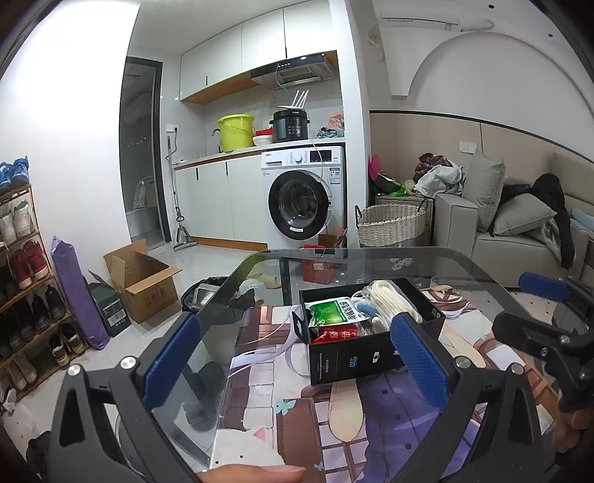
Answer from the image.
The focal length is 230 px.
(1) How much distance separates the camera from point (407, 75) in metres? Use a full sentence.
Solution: The distance between the lens and point (407, 75) is 1.4 metres.
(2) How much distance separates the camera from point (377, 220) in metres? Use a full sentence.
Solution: Point (377, 220) appears at a camera distance of 1.5 metres.
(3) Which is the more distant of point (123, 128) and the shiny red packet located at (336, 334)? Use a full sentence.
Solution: Of the pair point (123, 128) and the shiny red packet located at (336, 334), the one farther out is point (123, 128).
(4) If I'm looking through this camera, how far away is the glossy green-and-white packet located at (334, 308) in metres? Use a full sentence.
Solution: Looking through the camera, the glossy green-and-white packet located at (334, 308) is about 0.3 metres away.
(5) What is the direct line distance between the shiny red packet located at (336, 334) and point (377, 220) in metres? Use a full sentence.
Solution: The real-world distance between the shiny red packet located at (336, 334) and point (377, 220) is approximately 1.4 metres.
